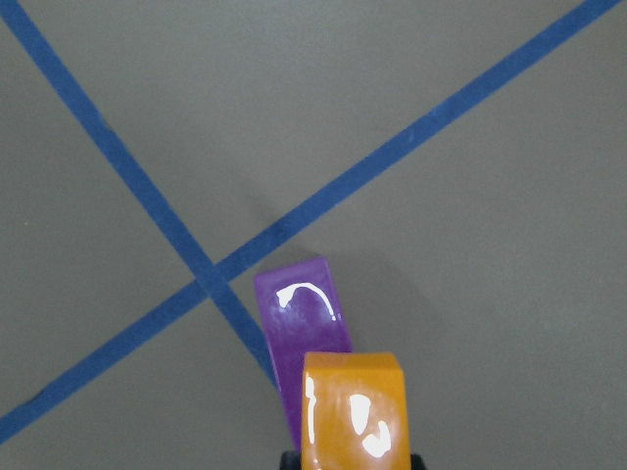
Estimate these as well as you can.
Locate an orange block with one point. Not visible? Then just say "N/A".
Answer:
(353,410)
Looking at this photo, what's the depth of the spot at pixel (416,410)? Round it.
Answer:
20 cm.
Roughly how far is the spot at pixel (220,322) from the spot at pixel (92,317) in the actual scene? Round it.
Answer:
6 cm.
